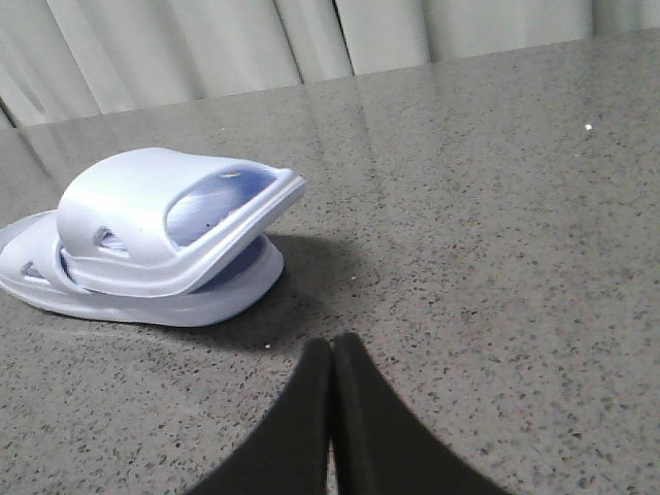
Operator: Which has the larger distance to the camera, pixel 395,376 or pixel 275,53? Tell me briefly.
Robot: Pixel 275,53 is farther.
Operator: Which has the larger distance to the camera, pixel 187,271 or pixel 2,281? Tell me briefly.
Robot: Pixel 2,281 is farther.
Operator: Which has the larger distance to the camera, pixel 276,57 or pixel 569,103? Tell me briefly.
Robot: Pixel 276,57 is farther.
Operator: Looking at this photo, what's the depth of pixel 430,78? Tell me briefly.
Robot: 54.5 cm.
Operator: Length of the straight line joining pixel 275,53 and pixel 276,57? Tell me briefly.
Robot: Straight line: 0.5 cm.
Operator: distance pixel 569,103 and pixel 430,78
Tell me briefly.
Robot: approx 17.4 cm
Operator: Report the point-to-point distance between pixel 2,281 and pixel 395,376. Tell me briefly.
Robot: 29.7 cm
